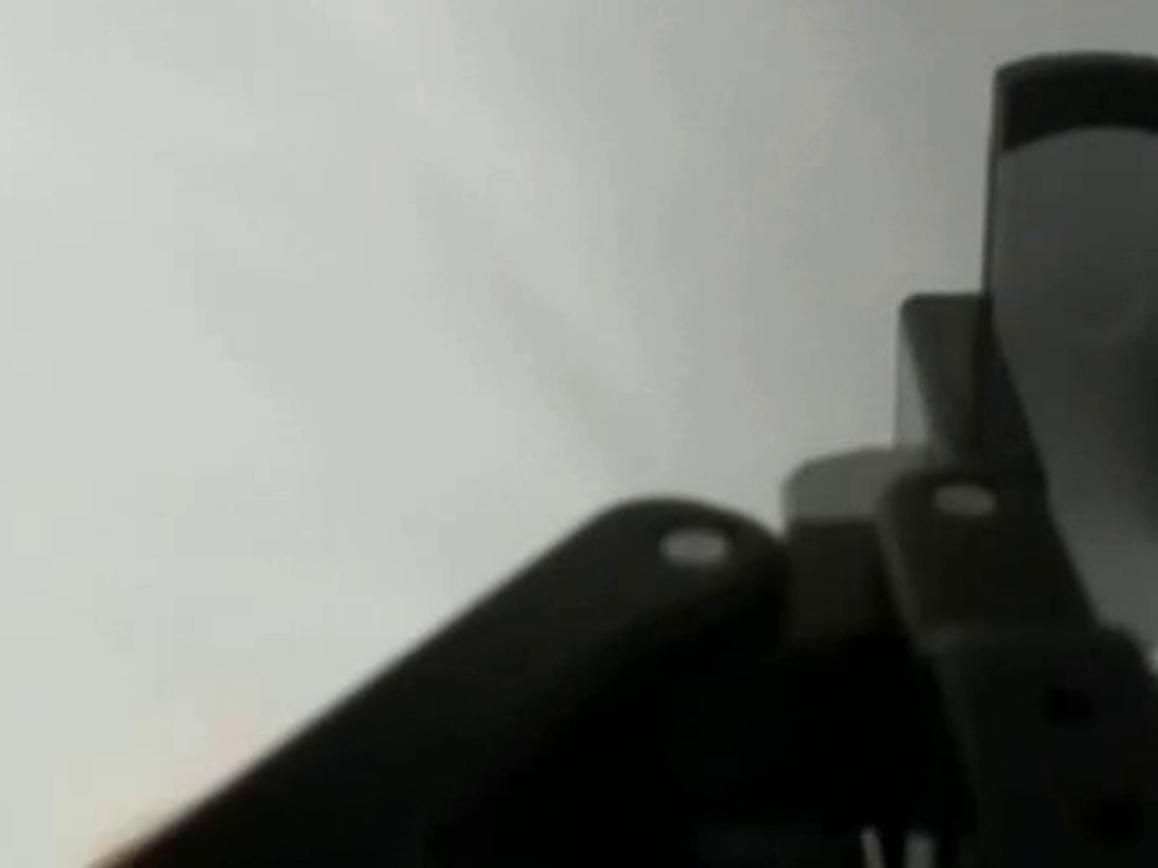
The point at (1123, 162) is 5.7 inches above the table.
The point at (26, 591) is 0.0 inches above the table.
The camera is 11.3 inches above the table.
